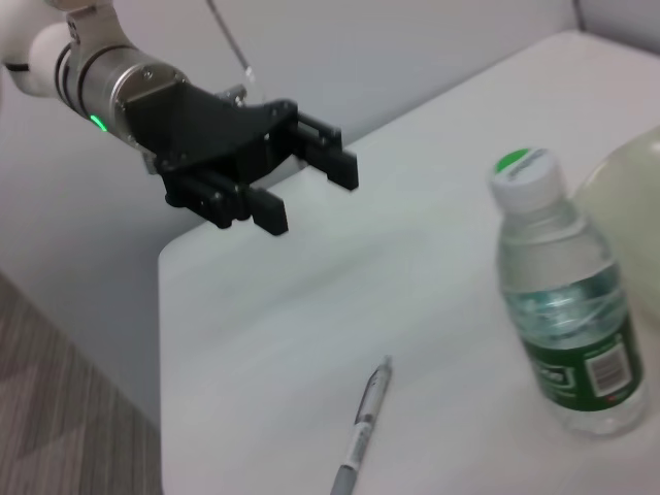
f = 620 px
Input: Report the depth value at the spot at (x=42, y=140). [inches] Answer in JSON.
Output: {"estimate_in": 28.9}
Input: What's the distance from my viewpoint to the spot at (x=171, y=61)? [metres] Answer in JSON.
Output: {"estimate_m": 0.731}
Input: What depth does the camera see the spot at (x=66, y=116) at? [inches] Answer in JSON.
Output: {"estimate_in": 28.6}
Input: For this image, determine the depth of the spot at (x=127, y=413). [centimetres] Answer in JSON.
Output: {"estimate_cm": 184.4}
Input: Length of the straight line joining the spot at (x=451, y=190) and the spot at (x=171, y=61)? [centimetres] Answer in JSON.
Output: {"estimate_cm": 36.1}
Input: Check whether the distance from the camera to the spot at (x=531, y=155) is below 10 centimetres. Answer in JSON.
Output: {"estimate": false}
